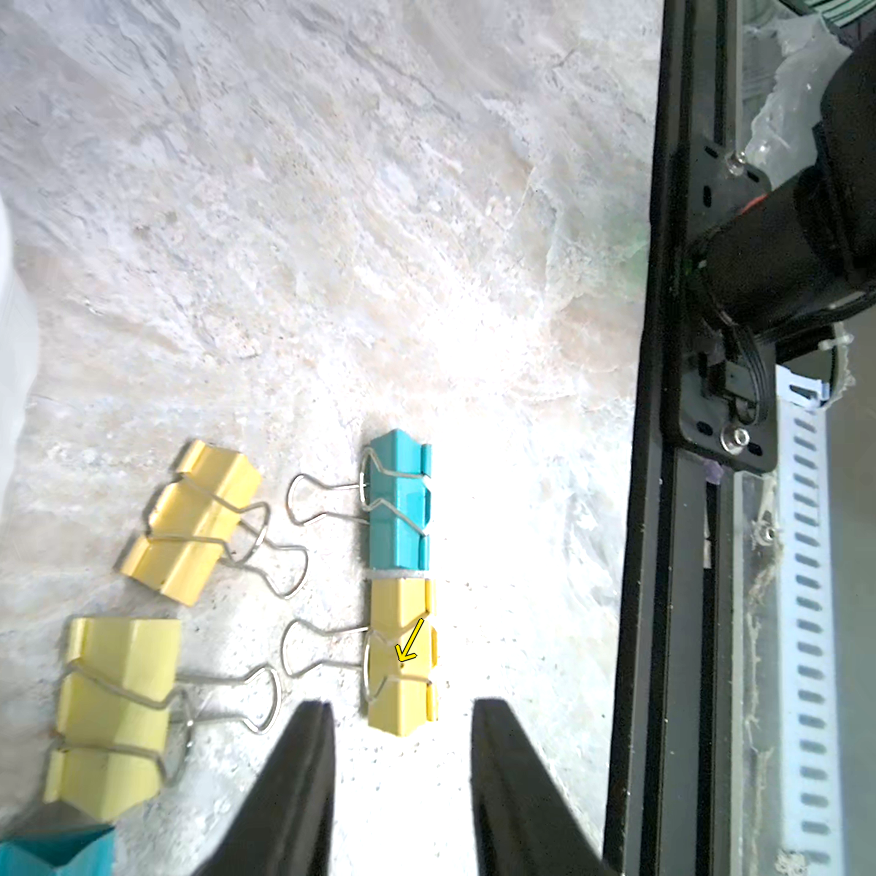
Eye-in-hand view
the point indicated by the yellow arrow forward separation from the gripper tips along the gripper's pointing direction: 0.063 m
